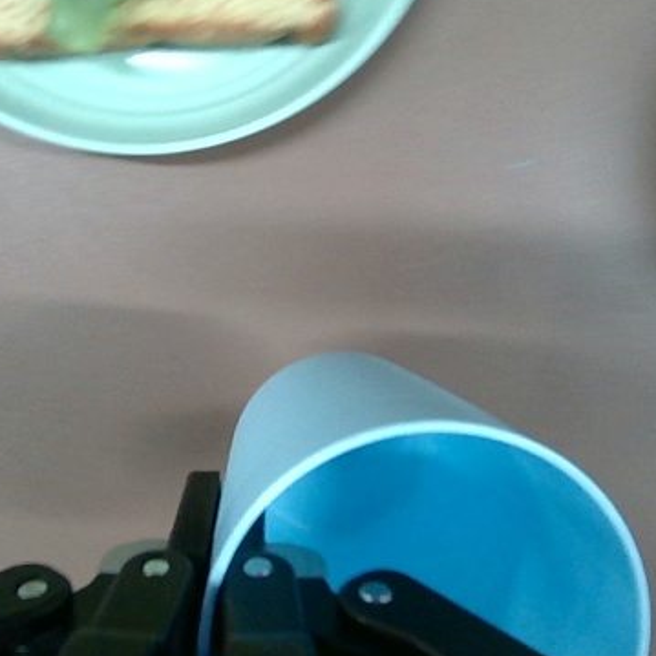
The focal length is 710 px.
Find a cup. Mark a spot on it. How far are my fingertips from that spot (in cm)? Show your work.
Where the fingertips would meet: pixel (224, 540), depth ~ 16.4 cm
Cup: pixel (366, 466), depth ~ 20.9 cm
Forward = object depth - fingertip depth = 20.9 - 16.4 = 4.5 cm
Right of the fingertips ~ 3.9 cm
Down from the fingertips ~ -0.5 cm
Straight-line distance = sqrt(forward**2 + right**2 + down**2) = sqrt(4.5**2 + 3.9**2 + (-0.5)**2) = 6.0 cm
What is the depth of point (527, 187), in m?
0.26
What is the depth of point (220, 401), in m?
0.26
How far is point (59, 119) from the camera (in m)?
0.23
